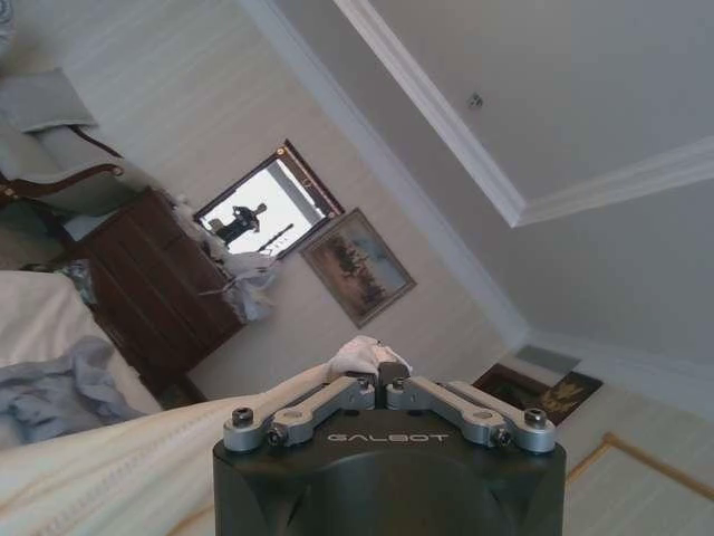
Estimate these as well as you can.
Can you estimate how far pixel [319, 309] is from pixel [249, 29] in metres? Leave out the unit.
2.35
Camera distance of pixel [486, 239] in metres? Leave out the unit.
3.15
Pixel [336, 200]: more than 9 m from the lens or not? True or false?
false
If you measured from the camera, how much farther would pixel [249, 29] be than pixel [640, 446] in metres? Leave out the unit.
1.56
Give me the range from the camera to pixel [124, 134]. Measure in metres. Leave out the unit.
3.41
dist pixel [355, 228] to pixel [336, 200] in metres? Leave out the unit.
0.27
